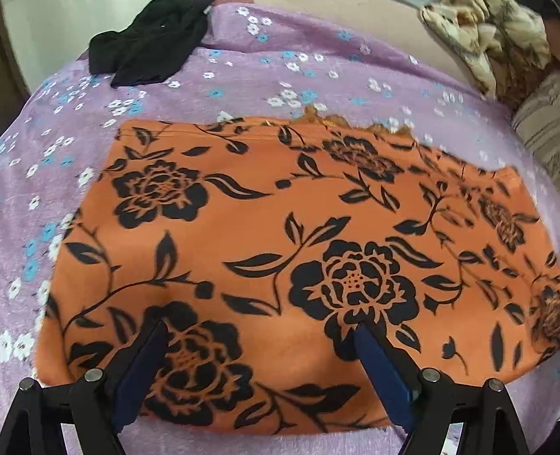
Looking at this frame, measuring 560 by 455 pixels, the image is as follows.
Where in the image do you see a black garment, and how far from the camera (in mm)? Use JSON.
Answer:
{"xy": [150, 50], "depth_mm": 368}

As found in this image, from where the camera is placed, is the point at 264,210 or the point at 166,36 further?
the point at 166,36

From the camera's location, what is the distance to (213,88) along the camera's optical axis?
13.46 inches

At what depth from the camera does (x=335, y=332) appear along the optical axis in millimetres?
118

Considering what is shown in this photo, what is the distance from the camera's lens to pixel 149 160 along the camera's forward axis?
194mm

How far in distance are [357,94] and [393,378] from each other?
0.415m

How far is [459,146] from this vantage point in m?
0.325

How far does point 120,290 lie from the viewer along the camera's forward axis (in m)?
0.127

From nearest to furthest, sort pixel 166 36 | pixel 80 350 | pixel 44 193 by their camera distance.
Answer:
pixel 80 350, pixel 44 193, pixel 166 36

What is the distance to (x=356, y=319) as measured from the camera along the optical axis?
0.122 metres

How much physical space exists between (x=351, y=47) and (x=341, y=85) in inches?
6.40

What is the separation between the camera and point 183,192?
0.171 m

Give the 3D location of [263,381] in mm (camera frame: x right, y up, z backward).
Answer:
(-7, -71, -104)

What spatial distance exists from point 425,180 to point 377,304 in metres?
0.155

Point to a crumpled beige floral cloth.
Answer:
(488, 25)

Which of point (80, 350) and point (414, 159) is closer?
point (80, 350)

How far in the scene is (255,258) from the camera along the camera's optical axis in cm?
14.6

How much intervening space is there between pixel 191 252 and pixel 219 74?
1.184 ft

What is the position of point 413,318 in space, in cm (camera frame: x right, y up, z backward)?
(7.6, -4.8, -12.5)
